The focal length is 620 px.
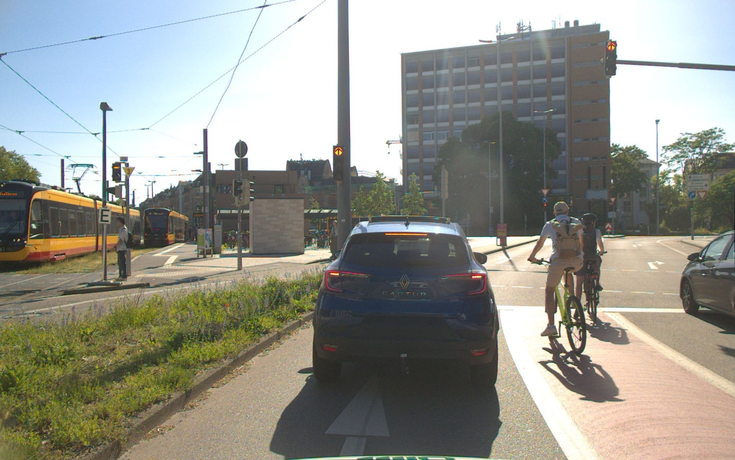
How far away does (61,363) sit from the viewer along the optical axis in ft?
19.1

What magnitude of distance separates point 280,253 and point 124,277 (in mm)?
14634

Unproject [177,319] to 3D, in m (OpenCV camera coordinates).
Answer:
(-2.44, 1.11, 7.70)

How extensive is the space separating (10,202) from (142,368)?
2290 cm

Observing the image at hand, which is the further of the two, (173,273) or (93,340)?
(173,273)

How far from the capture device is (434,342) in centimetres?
547

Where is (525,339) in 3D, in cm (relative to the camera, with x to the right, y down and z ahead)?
(206, 146, 840)

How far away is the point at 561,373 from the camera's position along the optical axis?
21.5ft

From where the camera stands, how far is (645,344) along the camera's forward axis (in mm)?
8145

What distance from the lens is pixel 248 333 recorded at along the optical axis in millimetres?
7798

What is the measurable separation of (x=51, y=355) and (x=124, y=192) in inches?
592

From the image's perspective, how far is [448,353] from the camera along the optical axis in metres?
5.46

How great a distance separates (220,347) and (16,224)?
874 inches

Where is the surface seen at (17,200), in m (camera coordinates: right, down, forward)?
(-14.35, -0.99, 24.91)

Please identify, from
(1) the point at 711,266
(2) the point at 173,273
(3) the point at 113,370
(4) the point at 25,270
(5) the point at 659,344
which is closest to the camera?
(3) the point at 113,370

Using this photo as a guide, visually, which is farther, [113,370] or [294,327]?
[294,327]

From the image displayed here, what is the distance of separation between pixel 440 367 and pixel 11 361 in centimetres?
436

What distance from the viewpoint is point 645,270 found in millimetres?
20627

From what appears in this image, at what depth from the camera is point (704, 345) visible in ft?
26.6

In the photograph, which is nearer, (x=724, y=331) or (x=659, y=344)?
(x=659, y=344)

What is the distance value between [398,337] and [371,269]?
24.9 inches

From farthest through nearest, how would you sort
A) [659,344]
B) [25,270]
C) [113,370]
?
[25,270], [659,344], [113,370]

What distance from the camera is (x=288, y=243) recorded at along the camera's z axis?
109 ft
